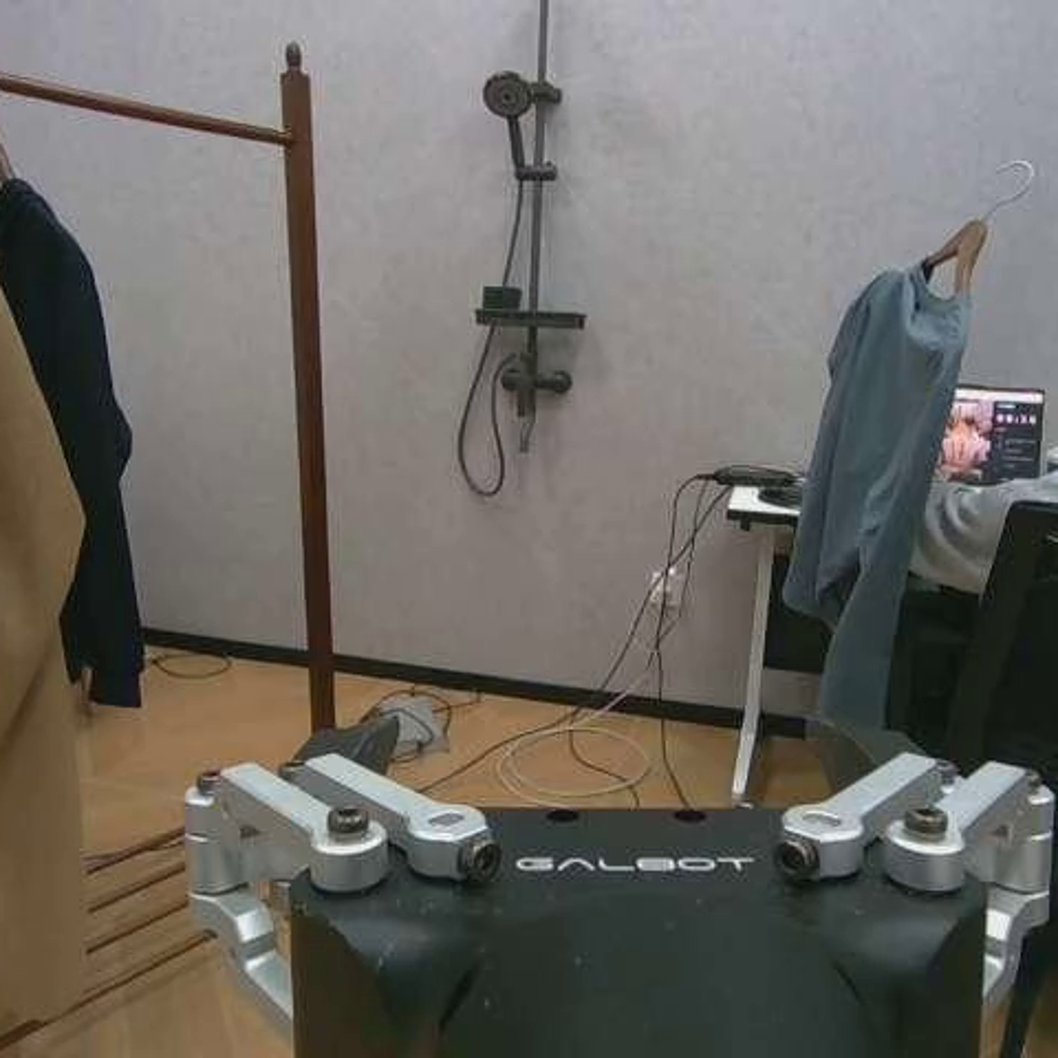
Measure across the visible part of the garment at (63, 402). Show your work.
Physical size ~ 71.4 cm
Edges: (11, 182), (136, 705)
Size in the image = sqrt((136 - 11)**2 + (705 - 182)**2) = 538 px
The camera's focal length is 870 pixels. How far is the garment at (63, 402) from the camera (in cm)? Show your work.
Distance = focal length * physical size / size in the image = 870 * 71.4 / 538 = 115.5 cm
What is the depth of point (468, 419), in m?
2.463
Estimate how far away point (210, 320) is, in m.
2.593
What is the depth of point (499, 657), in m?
2.612
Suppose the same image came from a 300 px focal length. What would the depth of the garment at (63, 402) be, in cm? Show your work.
Distance = focal length * physical size / size in the image = 300 * 71.4 / 538 = 39.8 cm
